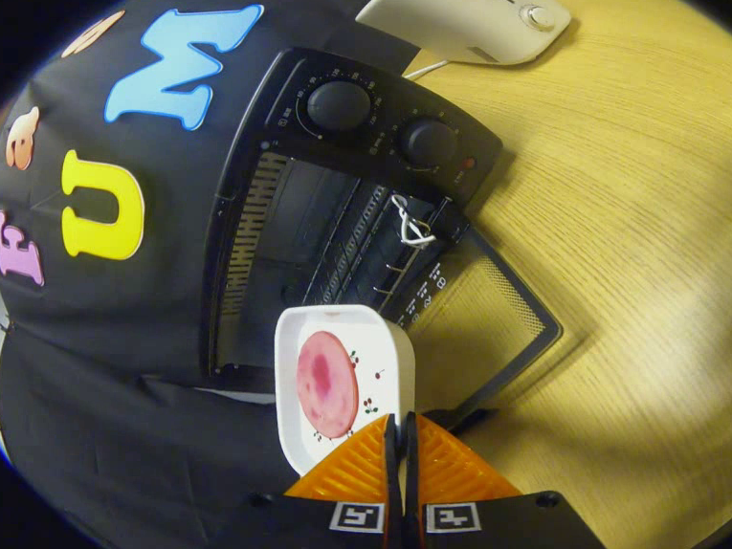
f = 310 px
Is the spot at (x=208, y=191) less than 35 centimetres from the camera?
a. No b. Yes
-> a
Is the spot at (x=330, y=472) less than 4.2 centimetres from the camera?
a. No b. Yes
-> a
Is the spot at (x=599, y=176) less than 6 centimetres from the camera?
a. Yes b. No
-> b
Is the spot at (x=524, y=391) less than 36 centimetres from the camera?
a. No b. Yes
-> b
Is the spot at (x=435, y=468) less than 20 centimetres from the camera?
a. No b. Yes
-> b
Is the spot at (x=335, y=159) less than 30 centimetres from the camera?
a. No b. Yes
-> b
